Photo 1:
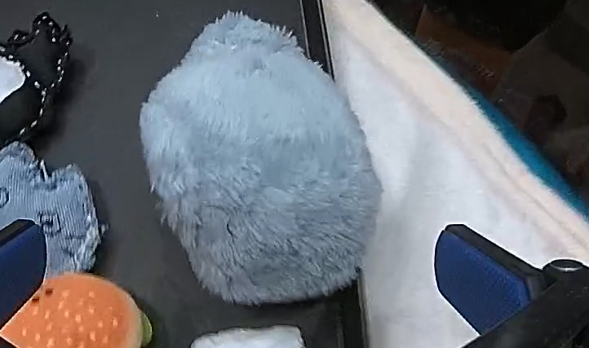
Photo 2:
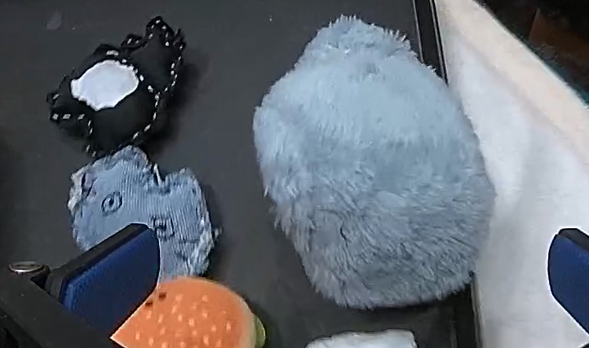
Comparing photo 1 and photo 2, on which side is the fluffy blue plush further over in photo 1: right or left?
Left
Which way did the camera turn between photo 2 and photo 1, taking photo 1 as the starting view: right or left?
Left
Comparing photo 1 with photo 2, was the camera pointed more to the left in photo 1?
No
